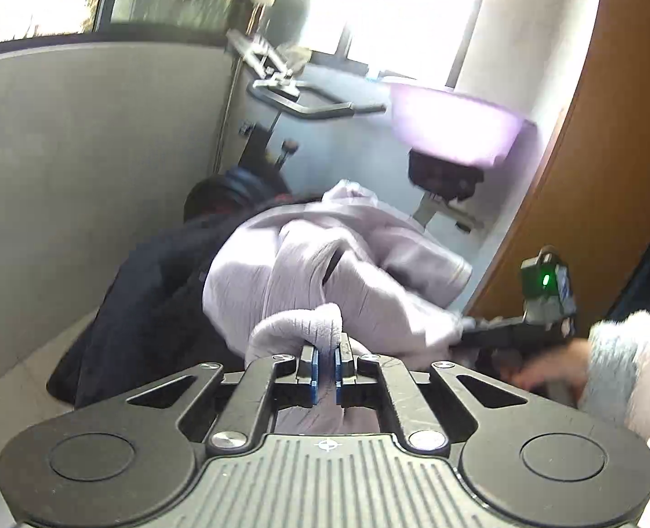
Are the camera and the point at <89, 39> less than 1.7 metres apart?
Yep
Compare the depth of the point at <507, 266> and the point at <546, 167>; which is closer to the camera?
The point at <546, 167>
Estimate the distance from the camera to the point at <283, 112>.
Around 0.752 metres
